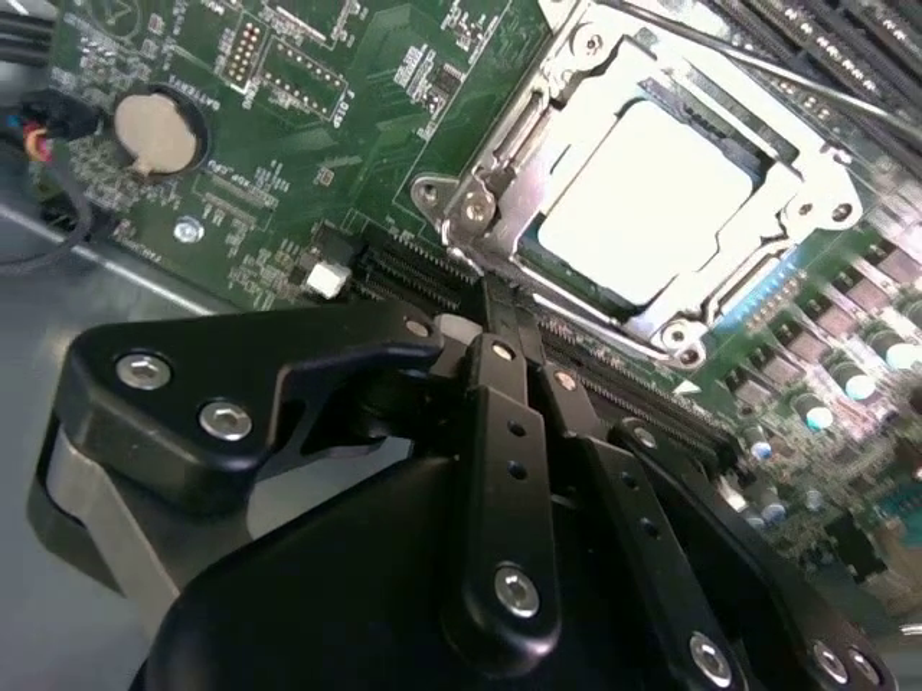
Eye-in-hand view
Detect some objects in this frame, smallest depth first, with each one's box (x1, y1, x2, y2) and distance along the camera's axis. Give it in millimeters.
1. black memory slot: [710, 0, 922, 177], 126 mm
2. black memory slot: [801, 0, 922, 114], 129 mm
3. black cable: [0, 158, 94, 278], 139 mm
4. silver CPU processor: [412, 0, 863, 369], 140 mm
5. green motherboard: [52, 0, 922, 566], 144 mm
6. black cable: [0, 27, 52, 55], 147 mm
7. black memory slot: [349, 271, 457, 315], 163 mm

